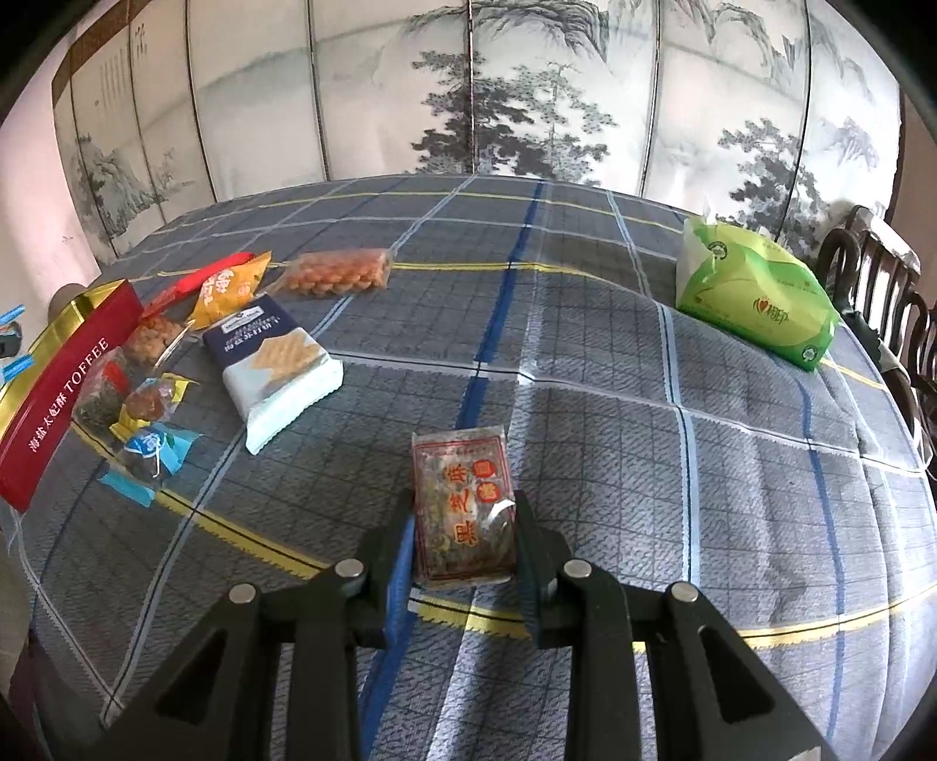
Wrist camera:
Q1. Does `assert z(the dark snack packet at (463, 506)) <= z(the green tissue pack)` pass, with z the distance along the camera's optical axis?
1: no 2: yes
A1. 2

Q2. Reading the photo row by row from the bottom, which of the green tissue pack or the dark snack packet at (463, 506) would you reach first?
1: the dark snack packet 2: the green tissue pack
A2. 1

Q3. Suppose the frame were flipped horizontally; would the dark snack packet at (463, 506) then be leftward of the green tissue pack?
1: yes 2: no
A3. 2

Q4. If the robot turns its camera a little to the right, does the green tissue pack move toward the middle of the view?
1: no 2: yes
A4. 2

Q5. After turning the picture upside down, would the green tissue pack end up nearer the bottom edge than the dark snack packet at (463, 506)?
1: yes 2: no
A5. 1

